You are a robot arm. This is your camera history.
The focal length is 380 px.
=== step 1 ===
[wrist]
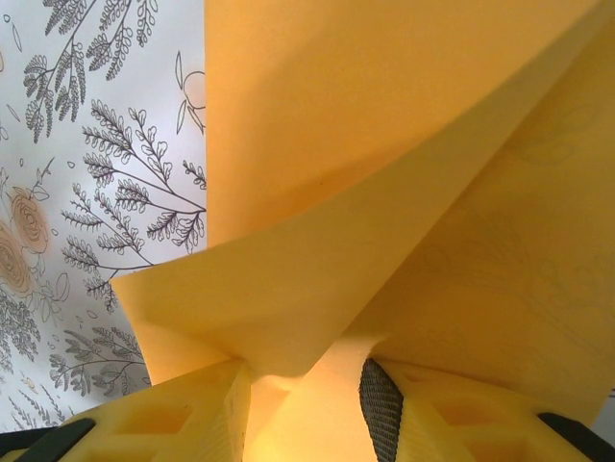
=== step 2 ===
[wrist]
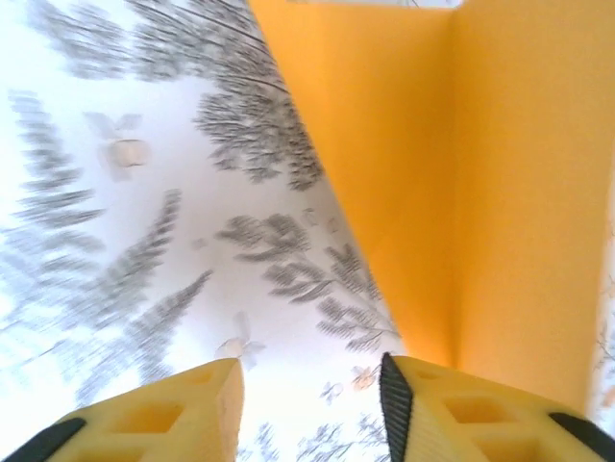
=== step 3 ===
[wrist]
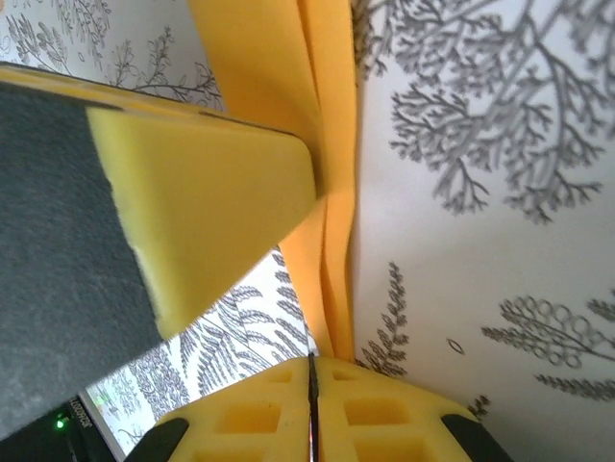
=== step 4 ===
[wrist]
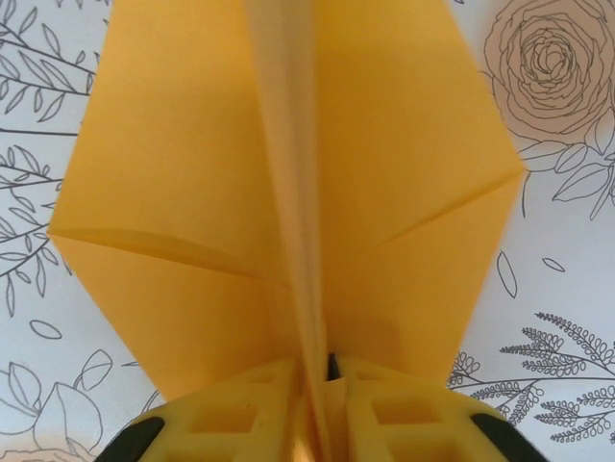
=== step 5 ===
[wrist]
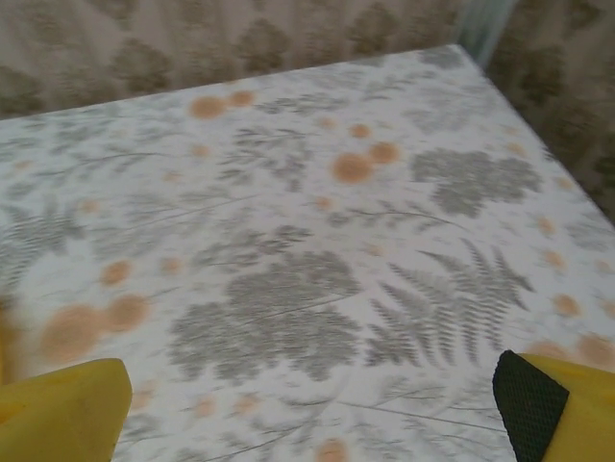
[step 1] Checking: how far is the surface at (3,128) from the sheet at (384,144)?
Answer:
roughly 15.6 centimeters
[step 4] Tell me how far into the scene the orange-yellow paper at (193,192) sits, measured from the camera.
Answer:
Somewhere near 8.5 centimeters.
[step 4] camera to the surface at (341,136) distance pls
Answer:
Its depth is about 8.7 centimeters.
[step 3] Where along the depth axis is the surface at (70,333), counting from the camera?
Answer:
It's 5.0 centimeters away.
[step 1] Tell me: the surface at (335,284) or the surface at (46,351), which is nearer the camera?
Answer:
The surface at (335,284), I think.
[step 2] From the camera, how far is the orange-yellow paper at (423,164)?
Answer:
13.9 centimeters from the camera.
